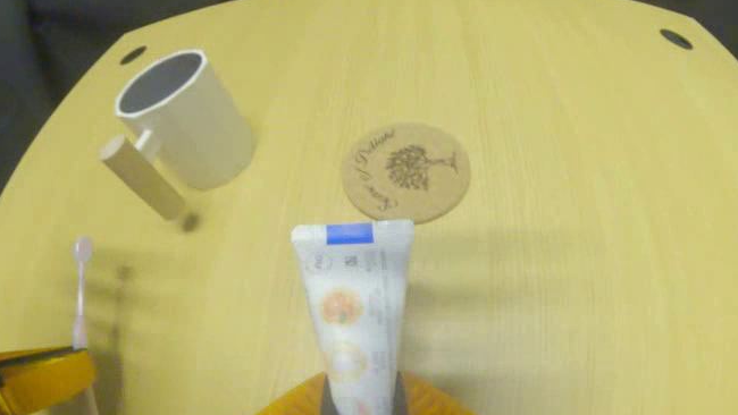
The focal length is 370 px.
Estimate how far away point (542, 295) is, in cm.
21.3
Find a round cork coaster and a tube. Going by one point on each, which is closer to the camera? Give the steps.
Round cork coaster: at (408, 166), depth ≈ 27.5 cm
Tube: at (352, 256), depth ≈ 11.4 cm
Compare the depths: 11.4 < 27.5
Answer: tube
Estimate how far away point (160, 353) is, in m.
0.224
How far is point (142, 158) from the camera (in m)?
0.198
